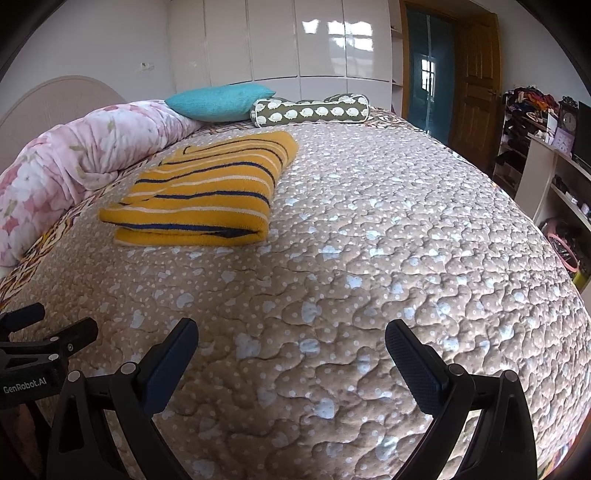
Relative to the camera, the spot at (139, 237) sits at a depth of 21.9 cm.
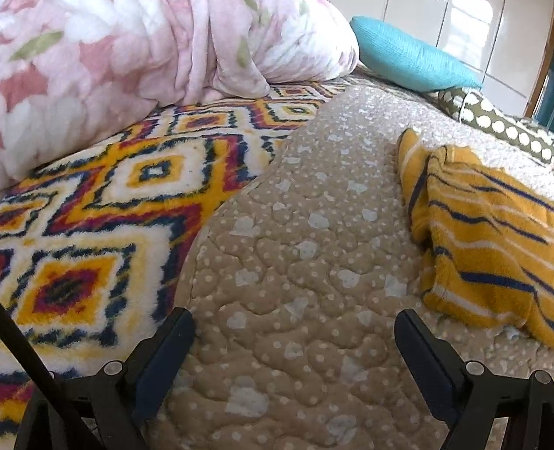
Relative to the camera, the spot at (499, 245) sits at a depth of 12.5 cm.
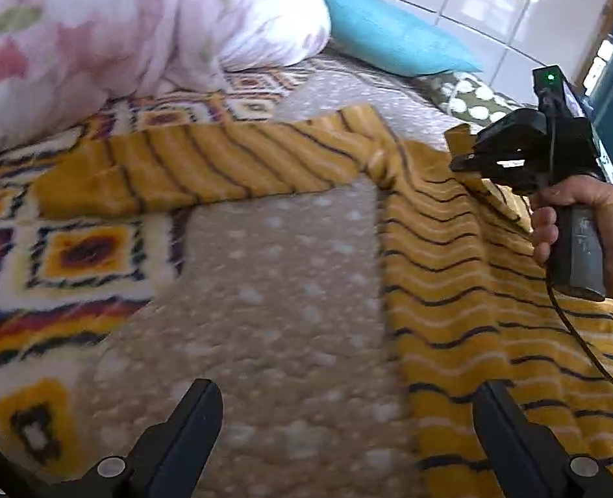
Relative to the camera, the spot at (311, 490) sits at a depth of 15.4 cm.
